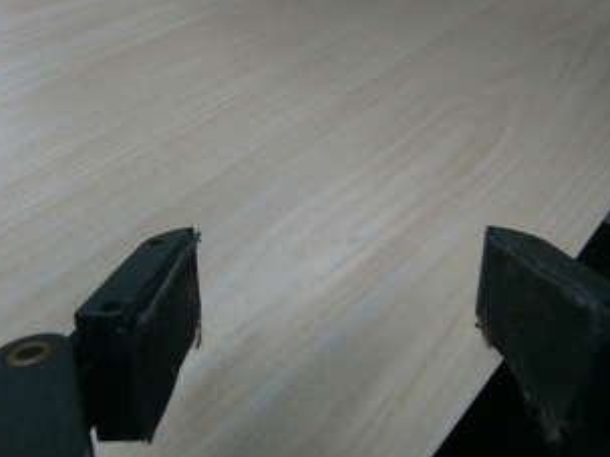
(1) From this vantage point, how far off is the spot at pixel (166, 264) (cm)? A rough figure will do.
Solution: Somewhere near 8 cm.
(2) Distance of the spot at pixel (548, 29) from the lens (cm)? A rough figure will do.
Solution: Roughly 24 cm from the viewpoint.
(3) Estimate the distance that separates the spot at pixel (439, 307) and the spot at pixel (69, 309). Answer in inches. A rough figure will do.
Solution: About 4 in apart.
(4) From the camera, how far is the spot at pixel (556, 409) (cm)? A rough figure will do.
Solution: Looks like 7 cm.
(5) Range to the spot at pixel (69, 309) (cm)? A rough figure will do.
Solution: I'd say 13 cm.
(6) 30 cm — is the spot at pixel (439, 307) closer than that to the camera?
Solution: yes
